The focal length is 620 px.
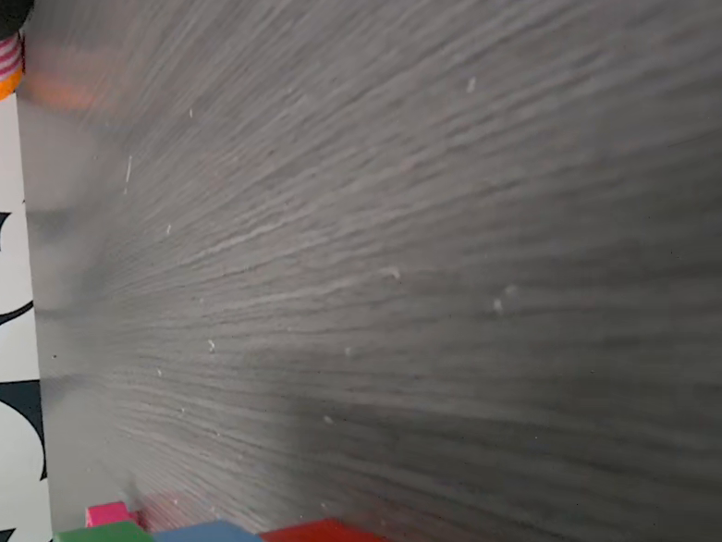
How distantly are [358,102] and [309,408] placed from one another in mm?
63

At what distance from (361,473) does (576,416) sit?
5.3 centimetres

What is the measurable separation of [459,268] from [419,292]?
0.41 inches

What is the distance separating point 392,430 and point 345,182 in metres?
0.05

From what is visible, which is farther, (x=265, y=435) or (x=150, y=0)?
(x=150, y=0)

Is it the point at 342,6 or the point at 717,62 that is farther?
the point at 342,6

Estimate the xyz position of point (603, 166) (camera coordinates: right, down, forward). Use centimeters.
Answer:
(2.8, -1.1, 8.5)

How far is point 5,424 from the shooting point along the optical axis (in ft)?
2.13

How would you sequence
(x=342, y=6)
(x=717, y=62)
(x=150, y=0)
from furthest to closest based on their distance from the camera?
(x=150, y=0)
(x=342, y=6)
(x=717, y=62)

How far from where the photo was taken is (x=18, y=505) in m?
0.65

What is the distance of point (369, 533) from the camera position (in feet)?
0.42

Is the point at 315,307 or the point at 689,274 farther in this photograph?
the point at 315,307

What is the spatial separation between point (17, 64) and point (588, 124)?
597 millimetres

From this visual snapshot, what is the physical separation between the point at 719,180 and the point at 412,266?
0.157ft

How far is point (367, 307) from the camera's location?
0.407 feet

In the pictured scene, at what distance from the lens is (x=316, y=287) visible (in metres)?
0.14

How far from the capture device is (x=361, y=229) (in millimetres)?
125

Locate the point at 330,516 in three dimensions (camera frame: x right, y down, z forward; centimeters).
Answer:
(-0.7, 5.2, 13.8)

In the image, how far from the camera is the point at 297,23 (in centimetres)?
14.2

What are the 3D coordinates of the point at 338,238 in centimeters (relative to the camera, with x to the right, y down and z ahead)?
(-0.6, -0.6, 13.1)

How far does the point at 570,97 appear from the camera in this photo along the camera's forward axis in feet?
0.29

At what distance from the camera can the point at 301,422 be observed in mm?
147

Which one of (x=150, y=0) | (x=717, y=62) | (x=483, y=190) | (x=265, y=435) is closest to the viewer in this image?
(x=717, y=62)
